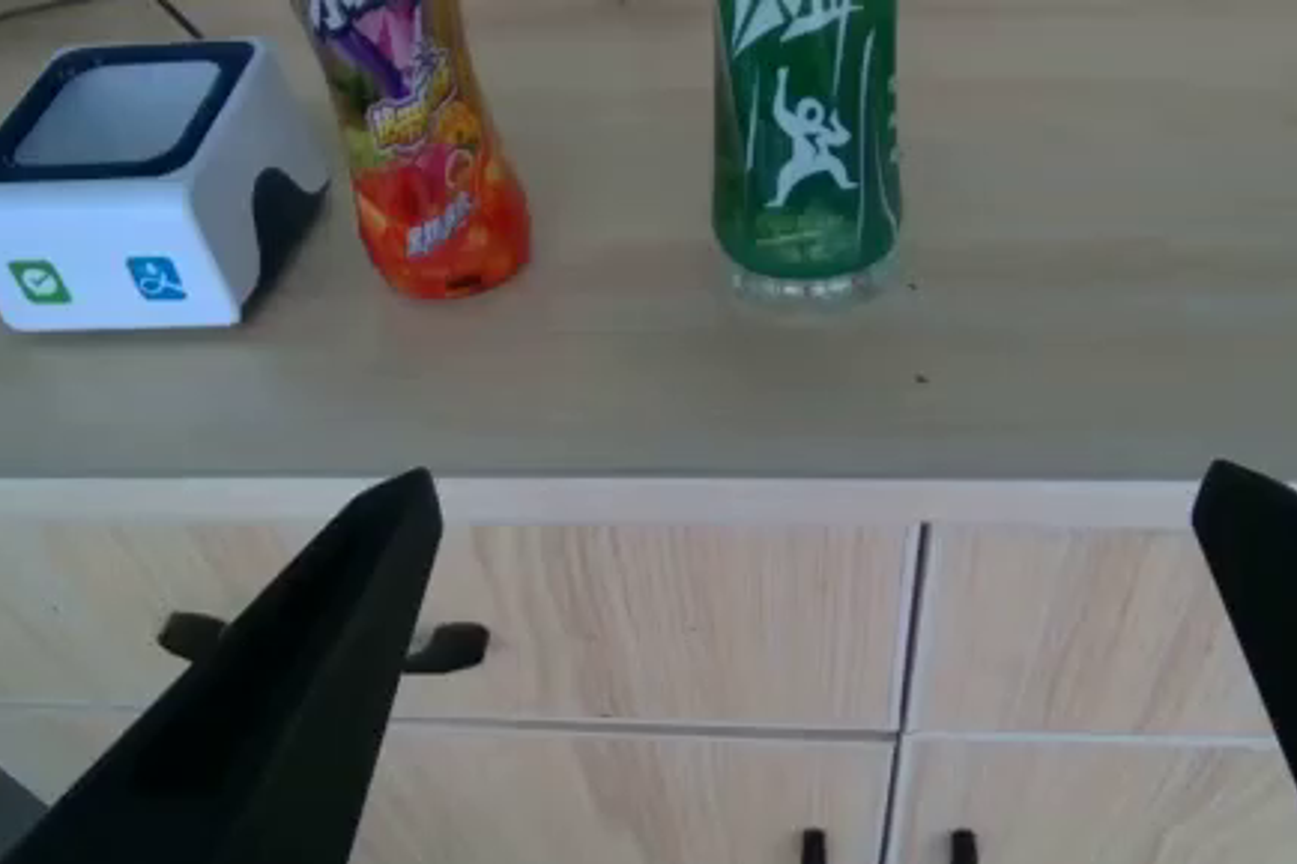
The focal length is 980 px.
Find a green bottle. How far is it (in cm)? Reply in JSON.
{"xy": [805, 49], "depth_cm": 28.6}
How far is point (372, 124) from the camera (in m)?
0.326
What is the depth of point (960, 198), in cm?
40.9
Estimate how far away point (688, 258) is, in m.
0.393
